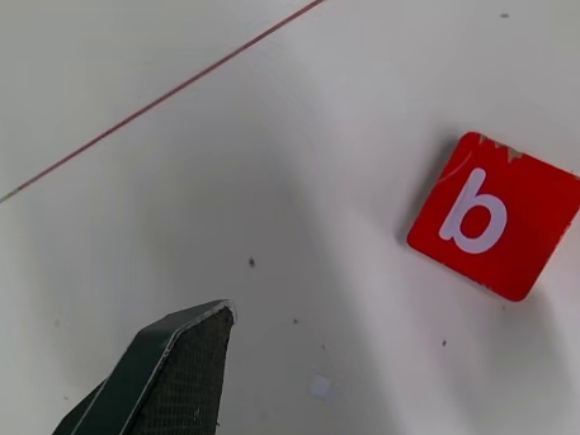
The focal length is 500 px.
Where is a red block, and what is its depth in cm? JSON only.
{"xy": [498, 211], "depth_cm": 12.0}
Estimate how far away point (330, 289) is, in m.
0.135
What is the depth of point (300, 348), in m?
0.136
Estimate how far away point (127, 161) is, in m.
0.153
